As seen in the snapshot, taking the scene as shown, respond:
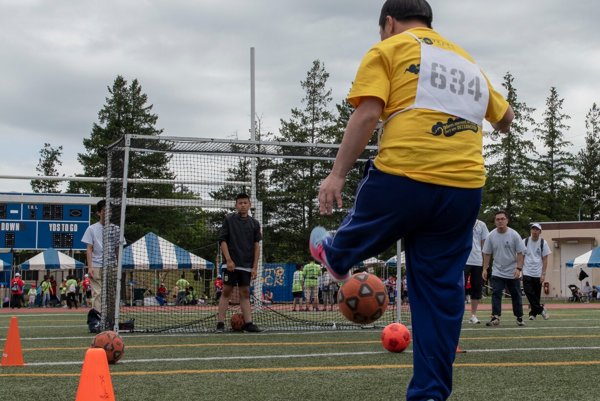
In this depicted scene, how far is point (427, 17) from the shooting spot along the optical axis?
4.09m

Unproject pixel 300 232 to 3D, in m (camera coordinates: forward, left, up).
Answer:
(26.20, -0.01, -1.11)

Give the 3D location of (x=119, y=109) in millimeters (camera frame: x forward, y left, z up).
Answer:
(57693, 14005, 7087)

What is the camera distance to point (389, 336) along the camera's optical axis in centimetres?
748

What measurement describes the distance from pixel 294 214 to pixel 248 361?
2497 centimetres

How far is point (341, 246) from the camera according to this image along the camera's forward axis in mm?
3728

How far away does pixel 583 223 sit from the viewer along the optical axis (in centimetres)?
4825

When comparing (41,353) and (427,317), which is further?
(41,353)

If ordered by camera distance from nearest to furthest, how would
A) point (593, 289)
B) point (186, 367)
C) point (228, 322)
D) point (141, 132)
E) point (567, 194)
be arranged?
point (186, 367) → point (228, 322) → point (593, 289) → point (141, 132) → point (567, 194)

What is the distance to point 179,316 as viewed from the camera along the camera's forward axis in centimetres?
1498

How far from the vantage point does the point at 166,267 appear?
74.4ft

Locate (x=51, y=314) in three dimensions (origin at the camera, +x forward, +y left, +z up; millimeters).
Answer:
(22001, 7378, -3383)

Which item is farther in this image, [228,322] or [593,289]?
[593,289]

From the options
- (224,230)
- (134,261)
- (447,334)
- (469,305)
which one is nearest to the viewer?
(447,334)

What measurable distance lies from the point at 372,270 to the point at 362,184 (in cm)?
798

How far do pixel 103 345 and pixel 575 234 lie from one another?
46.3 m

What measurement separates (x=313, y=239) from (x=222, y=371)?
183 centimetres

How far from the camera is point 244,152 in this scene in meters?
11.9

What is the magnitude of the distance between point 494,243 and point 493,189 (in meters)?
49.5

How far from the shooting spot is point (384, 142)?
3.72 metres

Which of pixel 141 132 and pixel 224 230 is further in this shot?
pixel 141 132

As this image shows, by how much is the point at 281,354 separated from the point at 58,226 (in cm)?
2602

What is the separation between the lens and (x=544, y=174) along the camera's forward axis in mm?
64709
